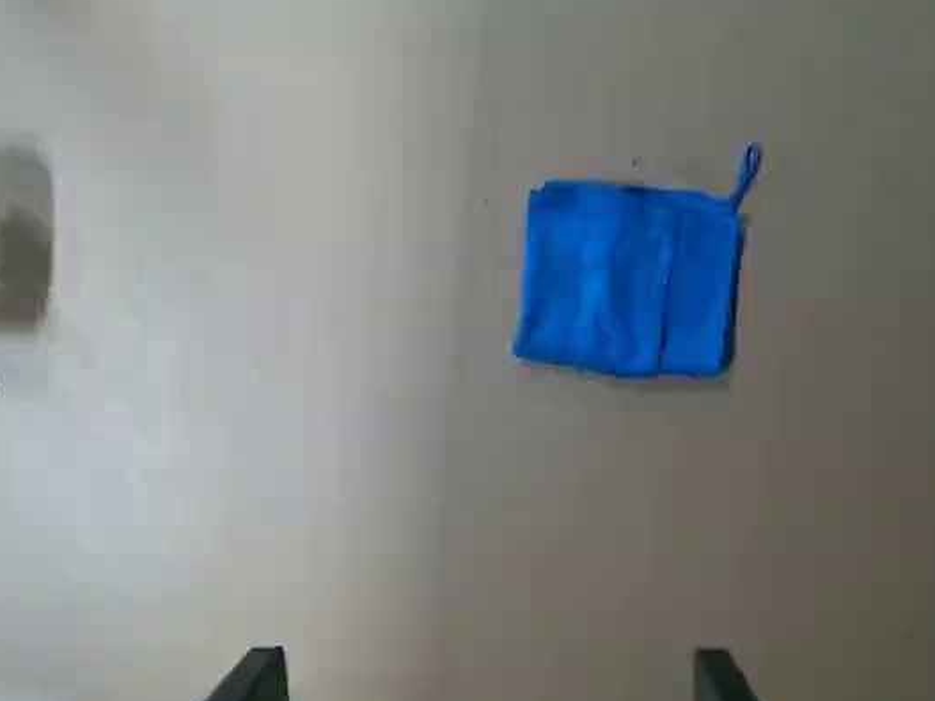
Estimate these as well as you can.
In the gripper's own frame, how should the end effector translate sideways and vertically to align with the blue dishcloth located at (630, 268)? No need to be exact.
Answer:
0.09 meters right and 0.13 meters up
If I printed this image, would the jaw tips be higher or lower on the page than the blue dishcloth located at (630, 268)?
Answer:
lower
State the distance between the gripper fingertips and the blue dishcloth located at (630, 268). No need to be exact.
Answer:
0.45 meters
